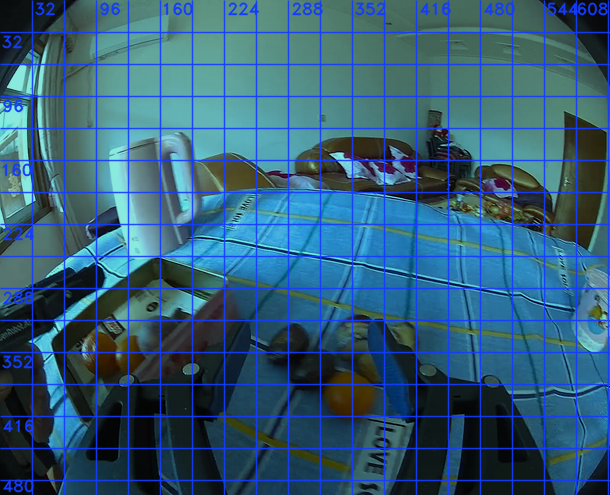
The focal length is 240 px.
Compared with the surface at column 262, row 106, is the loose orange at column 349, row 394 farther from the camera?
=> no
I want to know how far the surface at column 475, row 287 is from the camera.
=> roughly 25.2 centimeters
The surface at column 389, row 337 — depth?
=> roughly 9.2 centimeters
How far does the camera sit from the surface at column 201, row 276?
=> roughly 24.5 centimeters
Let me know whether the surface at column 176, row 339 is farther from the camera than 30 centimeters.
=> no
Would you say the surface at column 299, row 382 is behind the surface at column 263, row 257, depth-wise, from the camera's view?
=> no
